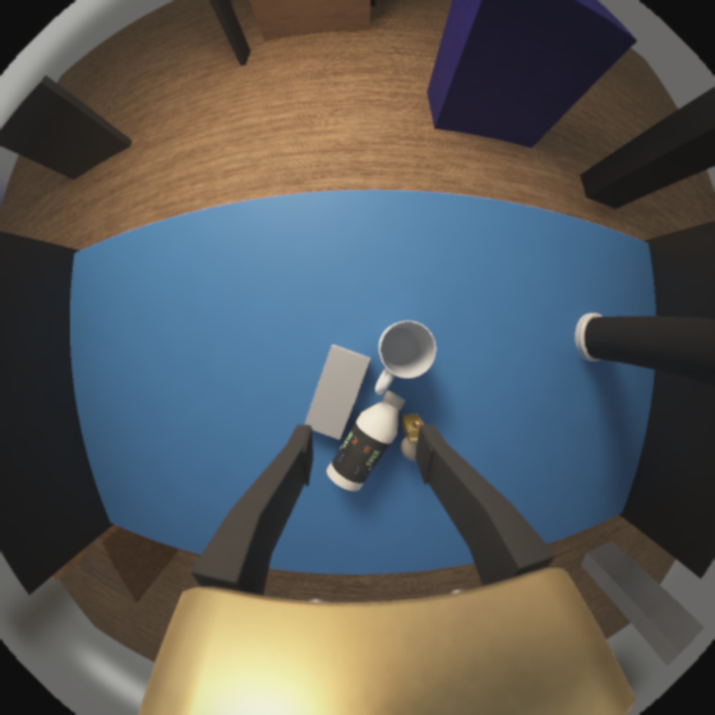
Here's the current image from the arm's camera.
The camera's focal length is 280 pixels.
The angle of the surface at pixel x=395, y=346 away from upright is 90°.
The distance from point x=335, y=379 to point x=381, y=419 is 8.5 cm.
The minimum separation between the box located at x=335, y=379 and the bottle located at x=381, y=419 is 0.6 cm.
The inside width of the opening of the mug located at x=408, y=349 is 6.8 cm.
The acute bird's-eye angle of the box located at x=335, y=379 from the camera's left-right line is 70°.
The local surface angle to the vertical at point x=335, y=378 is 90°.
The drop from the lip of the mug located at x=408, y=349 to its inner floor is 7.2 cm.
